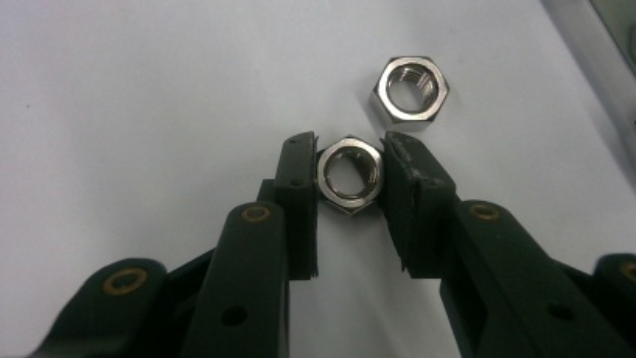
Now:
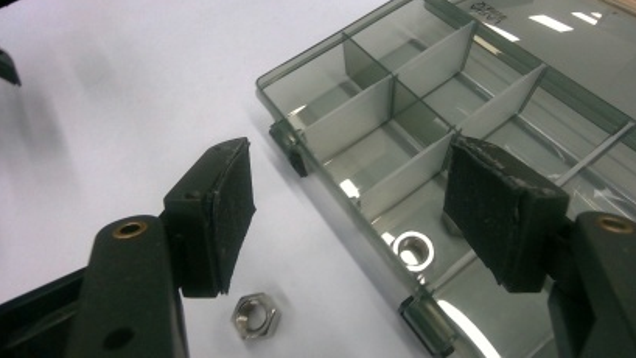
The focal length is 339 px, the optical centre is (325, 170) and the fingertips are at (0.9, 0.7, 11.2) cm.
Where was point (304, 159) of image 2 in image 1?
out of view
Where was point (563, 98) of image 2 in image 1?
out of view
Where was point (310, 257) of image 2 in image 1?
[493, 24]
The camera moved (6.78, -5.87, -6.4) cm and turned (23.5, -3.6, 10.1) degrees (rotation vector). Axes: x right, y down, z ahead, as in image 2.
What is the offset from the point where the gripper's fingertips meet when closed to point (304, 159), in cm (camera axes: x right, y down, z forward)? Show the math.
In image 1: out of view, so can't triangulate
Depth by eye ≈ 18.9 cm
Right of the camera = (x - centre x) * depth / focal length = (304 - 325) * 18.9 / 339 = -1.2 cm
Down from the camera = (y - centre y) * depth / focal length = (159 - 170) * 18.9 / 339 = -0.6 cm
From the fingertips = (right, down, depth) - fingertips = (-1.2, -0.6, 18.9) - (0.9, 0.7, 11.2) = (-2.1, -1.3, 7.7) cm
Between the fingers? no
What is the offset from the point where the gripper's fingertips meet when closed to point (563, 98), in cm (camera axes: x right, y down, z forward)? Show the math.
In image 1: out of view, so can't triangulate
Depth by eye ≈ 18.3 cm
Right of the camera ≈ 13.0 cm
Down from the camera ≈ -3.9 cm
From the fingertips = (right, down, depth) - fingertips = (13.0, -3.9, 18.3) - (0.9, 0.7, 11.2) = (12.1, -4.6, 7.1) cm
Between the fingers? no
